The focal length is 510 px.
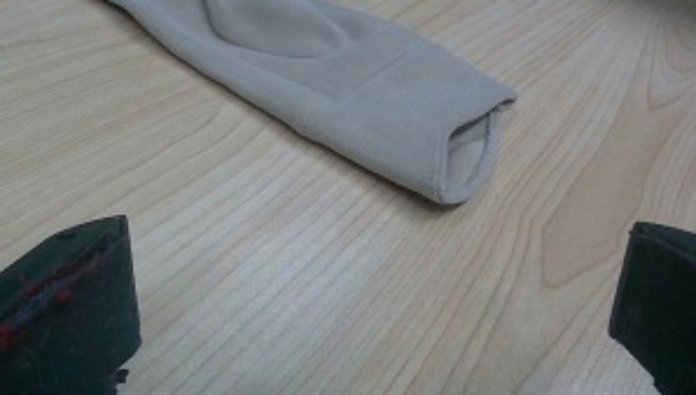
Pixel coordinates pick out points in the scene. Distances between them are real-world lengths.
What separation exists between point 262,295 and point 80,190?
0.071 m

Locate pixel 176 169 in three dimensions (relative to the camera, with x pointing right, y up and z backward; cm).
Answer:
(-5.8, 0.9, -16.9)

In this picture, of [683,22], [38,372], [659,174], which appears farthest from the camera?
[683,22]

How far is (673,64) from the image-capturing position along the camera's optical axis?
26.6cm

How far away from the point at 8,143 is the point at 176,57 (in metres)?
0.078

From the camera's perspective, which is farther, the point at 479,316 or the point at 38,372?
the point at 479,316

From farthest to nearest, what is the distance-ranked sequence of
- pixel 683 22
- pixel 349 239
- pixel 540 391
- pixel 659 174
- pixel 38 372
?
pixel 683 22 → pixel 659 174 → pixel 349 239 → pixel 540 391 → pixel 38 372

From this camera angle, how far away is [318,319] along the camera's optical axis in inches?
5.31

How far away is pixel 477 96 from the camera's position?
0.219 m

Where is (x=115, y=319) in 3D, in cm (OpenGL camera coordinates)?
(-3.6, -1.9, -7.6)

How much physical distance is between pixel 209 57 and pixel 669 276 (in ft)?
0.616

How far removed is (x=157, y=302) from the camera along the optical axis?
0.132 meters

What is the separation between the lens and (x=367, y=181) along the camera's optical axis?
0.580 ft

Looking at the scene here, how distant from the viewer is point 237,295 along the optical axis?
0.137m

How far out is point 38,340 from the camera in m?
0.059

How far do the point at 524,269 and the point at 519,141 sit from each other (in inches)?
2.60

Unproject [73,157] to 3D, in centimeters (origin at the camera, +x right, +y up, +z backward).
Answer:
(-9.2, 1.3, -16.7)

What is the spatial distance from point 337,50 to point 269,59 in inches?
1.30

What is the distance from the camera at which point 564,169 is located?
7.66 inches

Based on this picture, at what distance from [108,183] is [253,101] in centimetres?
6.4

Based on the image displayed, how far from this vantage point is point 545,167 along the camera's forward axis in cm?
19.4

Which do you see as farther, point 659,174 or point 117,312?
point 659,174

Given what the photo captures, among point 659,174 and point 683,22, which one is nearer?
point 659,174
